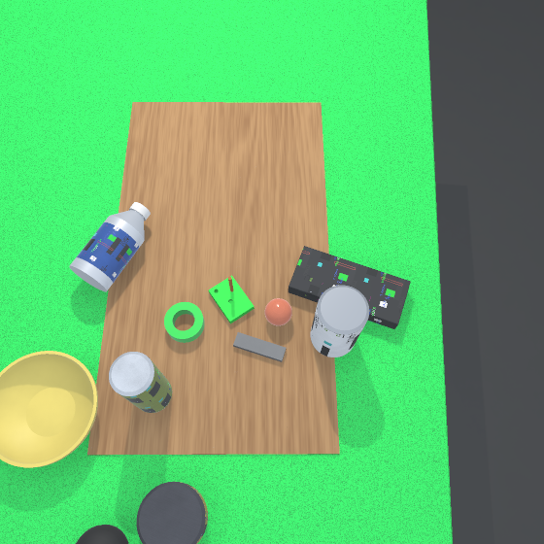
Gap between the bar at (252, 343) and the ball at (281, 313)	25 millimeters
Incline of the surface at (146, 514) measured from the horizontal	1°
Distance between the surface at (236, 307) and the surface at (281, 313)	73 millimeters
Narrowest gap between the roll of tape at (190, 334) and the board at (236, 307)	27 millimeters
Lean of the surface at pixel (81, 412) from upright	62°
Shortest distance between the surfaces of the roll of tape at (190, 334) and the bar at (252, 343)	51 millimeters
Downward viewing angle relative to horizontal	67°
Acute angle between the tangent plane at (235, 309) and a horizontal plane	1°
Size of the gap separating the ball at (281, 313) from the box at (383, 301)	21 millimeters
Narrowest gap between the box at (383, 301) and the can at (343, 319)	8 millimeters
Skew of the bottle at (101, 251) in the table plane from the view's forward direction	29°
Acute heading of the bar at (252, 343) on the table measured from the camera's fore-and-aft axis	73°
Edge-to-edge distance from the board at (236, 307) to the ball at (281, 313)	19 millimeters
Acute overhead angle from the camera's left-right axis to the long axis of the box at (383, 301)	20°
